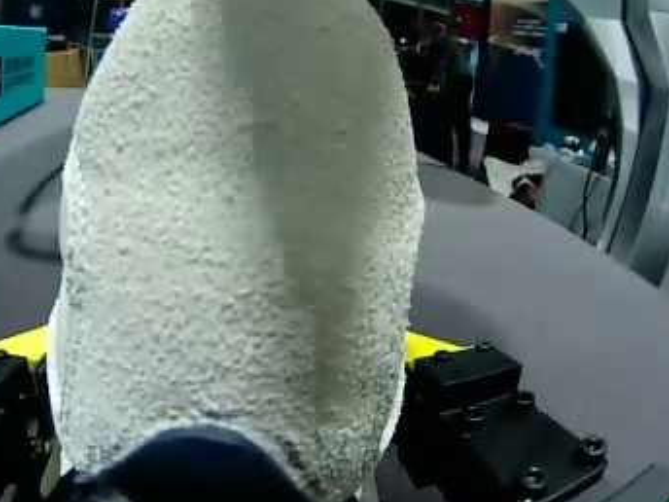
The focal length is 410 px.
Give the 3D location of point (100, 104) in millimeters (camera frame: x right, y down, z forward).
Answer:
(-36, -22, 53)

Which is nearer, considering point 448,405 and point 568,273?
point 448,405

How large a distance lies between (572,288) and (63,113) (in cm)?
68.4

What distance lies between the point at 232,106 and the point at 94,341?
4.1cm

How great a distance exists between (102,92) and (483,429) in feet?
0.285

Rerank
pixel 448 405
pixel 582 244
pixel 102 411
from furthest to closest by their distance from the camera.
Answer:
pixel 582 244, pixel 448 405, pixel 102 411

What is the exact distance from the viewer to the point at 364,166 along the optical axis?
64 millimetres

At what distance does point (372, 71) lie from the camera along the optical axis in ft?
0.210

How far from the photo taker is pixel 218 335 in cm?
5.6

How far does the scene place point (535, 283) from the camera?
0.868 ft

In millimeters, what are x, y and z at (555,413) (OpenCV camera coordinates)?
(100, 74, 152)

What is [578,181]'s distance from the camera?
3.341 ft

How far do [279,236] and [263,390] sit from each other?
0.074ft

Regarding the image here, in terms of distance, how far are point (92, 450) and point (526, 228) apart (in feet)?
1.279

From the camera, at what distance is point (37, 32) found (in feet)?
1.584

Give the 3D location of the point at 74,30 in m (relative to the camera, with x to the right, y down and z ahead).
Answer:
(-2.753, -2.363, 3.333)

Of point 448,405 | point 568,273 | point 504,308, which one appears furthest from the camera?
point 568,273

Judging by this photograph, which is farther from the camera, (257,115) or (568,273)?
(568,273)

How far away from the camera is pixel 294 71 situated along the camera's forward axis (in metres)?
0.059

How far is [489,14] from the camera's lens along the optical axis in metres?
3.708

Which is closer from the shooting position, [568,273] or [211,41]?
[211,41]

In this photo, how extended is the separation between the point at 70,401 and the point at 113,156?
41 mm

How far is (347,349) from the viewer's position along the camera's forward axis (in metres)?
0.063
